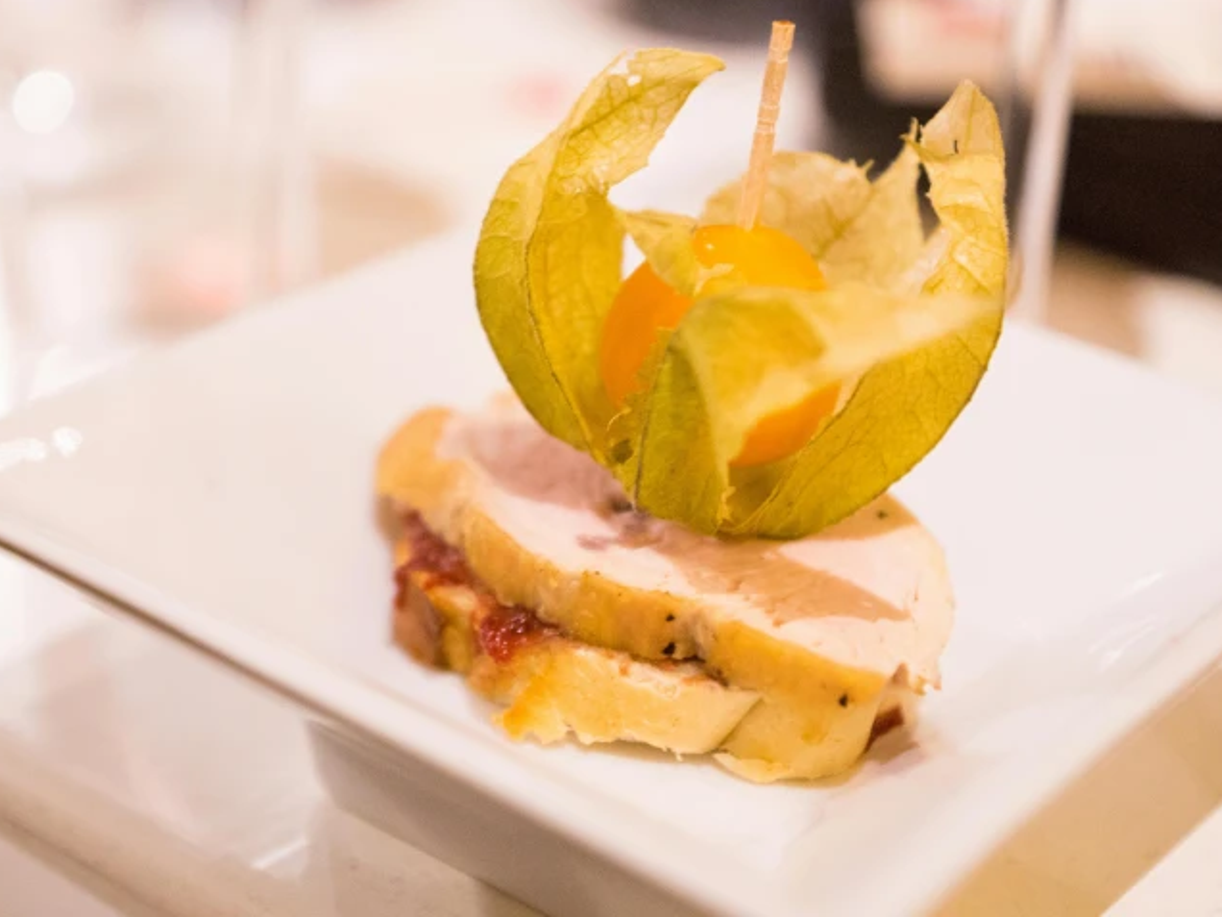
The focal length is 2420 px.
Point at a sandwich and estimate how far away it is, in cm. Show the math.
Location: (706, 441)
Edges: (579, 741), (786, 37)
Span in the image = sqrt((786 - 579)^2 + (741 - 37)^2) = 734 px
Actual span ≈ 6.1 cm
Depth = focal length * actual span / span in the image = 2420 * 6.1 / 734 = 20.1 cm
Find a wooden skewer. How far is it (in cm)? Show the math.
Location: (765, 123)
Edges: (746, 227), (786, 22)
Span in the image = sqrt((786 - 746)^2 + (227 - 22)^2) = 209 px
Actual span ≈ 1.7 cm
Depth = focal length * actual span / span in the image = 2420 * 1.7 / 209 = 19.7 cm
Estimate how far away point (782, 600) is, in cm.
19.8
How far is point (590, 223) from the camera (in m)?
0.212
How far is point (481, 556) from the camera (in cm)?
20.7
